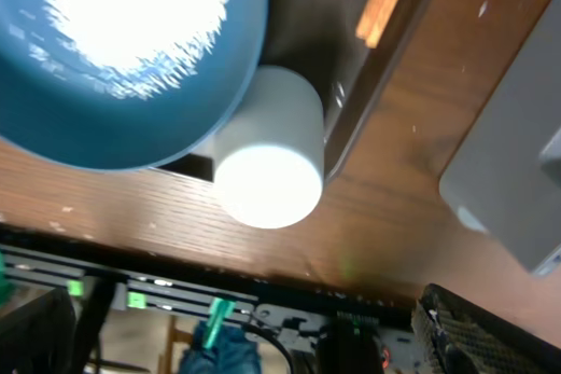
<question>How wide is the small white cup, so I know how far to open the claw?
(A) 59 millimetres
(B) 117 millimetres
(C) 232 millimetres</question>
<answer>(A) 59 millimetres</answer>
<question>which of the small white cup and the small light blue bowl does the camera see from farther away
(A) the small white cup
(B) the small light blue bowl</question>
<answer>(B) the small light blue bowl</answer>
